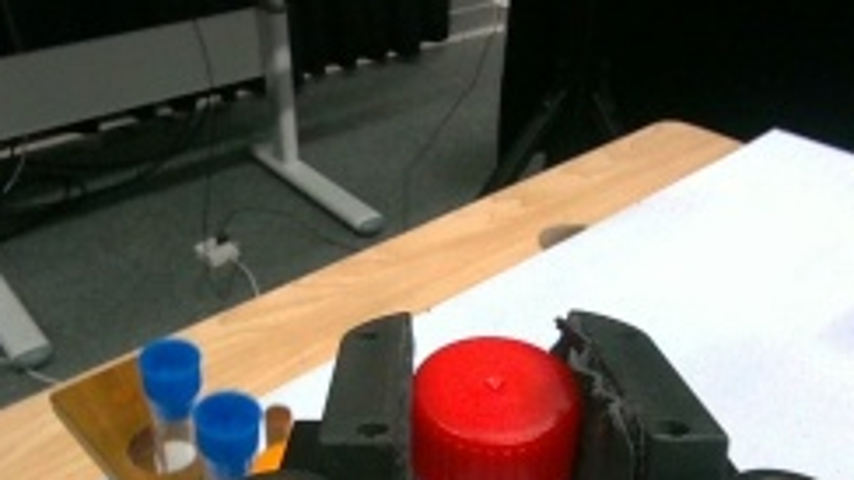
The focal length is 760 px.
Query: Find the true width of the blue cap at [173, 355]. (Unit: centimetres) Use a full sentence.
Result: A grasp on the blue cap at [173, 355] requires a jaw opening of about 1.4cm.
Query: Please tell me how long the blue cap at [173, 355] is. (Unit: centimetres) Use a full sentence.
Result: The maximum extent of the blue cap at [173, 355] is roughly 2.2cm.
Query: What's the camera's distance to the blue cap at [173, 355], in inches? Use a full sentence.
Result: The range from the camera to the blue cap at [173, 355] is 8.0in.
